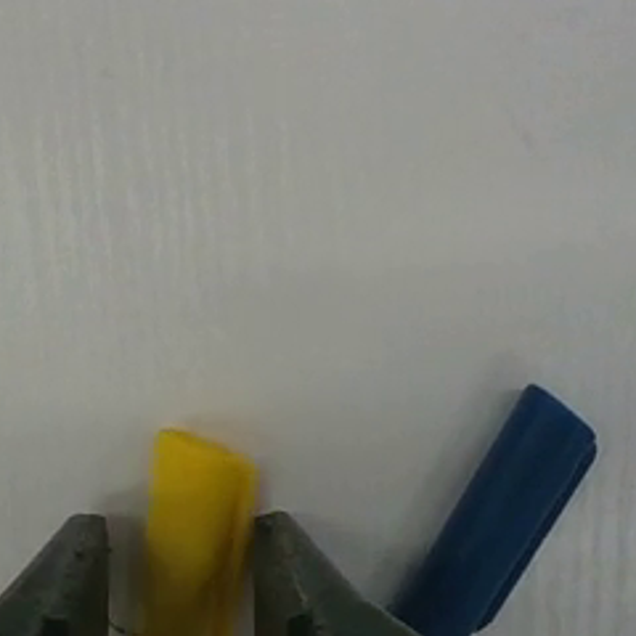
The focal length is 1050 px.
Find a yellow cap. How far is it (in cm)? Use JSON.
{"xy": [202, 496], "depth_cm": 14.2}
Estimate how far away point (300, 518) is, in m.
0.15
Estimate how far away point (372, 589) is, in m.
0.15
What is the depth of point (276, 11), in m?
0.13
